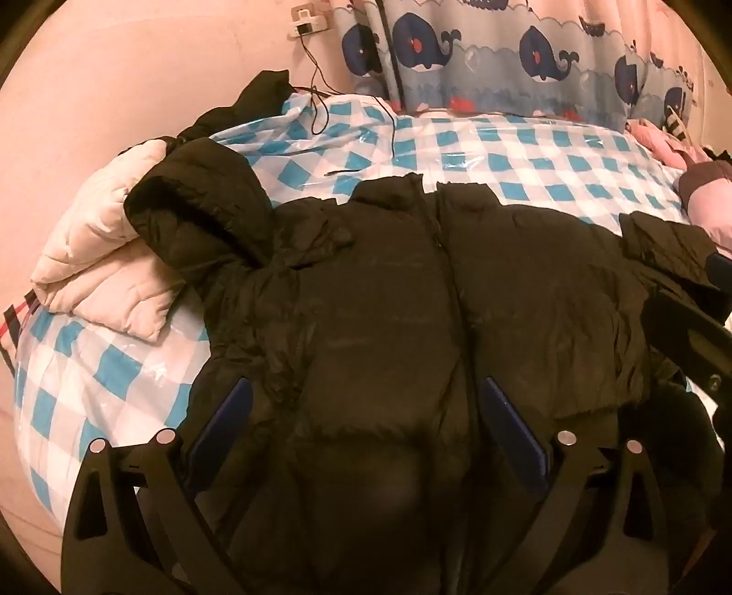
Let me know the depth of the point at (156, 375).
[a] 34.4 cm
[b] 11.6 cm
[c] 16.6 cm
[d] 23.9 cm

[d] 23.9 cm

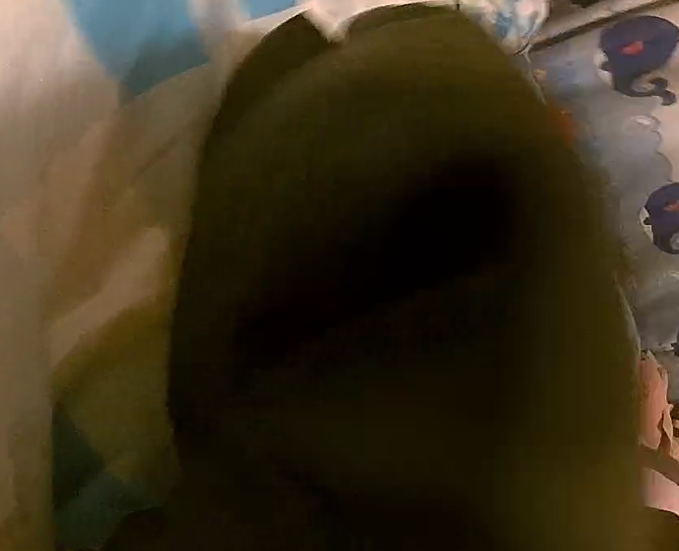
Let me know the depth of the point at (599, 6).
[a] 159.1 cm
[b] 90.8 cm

[b] 90.8 cm

